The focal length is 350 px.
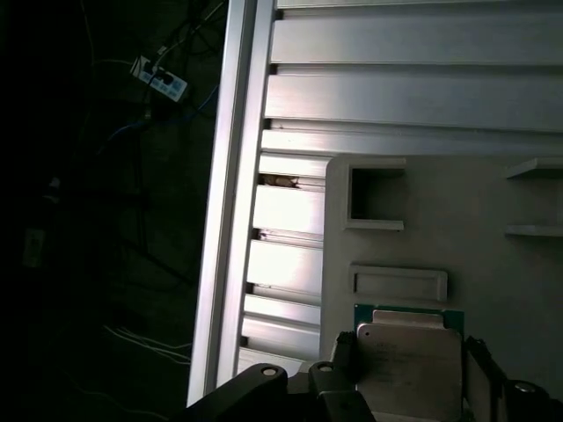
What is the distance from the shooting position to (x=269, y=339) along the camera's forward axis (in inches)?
9.40

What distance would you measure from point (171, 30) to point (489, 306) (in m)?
1.205

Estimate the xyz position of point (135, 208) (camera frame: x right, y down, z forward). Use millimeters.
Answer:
(-472, -29, 1134)

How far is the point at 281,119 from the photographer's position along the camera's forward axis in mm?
246

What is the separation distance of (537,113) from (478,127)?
1.20 inches

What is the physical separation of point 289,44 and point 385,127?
0.090m

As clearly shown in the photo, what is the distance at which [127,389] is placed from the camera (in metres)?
1.106

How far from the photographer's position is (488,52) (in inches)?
8.11

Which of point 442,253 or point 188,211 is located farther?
point 188,211

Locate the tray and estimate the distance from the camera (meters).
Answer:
(458, 192), 0.192 meters

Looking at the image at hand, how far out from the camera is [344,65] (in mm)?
234

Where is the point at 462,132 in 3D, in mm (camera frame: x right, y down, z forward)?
(110, -52, 210)

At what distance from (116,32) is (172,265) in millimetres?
812

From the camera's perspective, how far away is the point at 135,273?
1120 mm

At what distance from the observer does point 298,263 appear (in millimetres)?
235

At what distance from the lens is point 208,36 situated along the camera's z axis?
105.1cm

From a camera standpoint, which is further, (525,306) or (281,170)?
(281,170)
